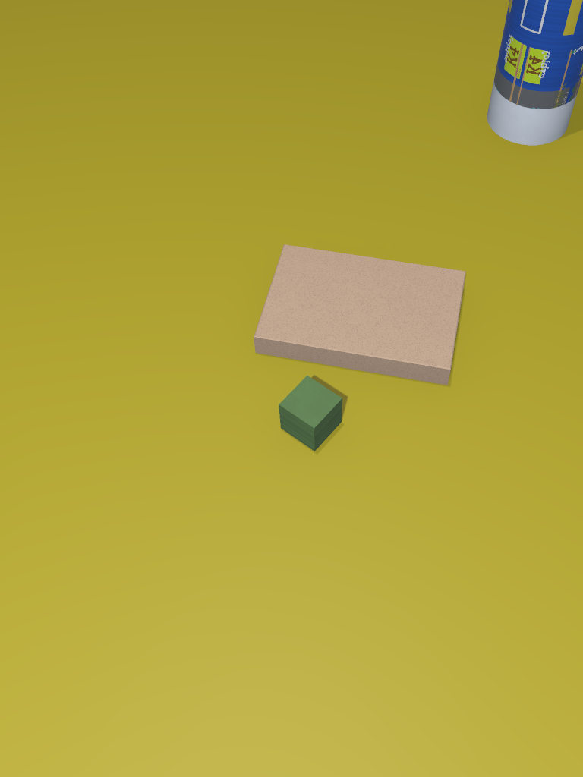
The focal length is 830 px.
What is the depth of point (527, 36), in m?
0.69
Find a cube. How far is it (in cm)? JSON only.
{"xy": [310, 413], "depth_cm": 57.1}
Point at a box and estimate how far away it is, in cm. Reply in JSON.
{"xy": [362, 313], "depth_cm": 63.2}
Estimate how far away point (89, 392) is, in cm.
62.5
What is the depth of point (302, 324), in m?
0.63
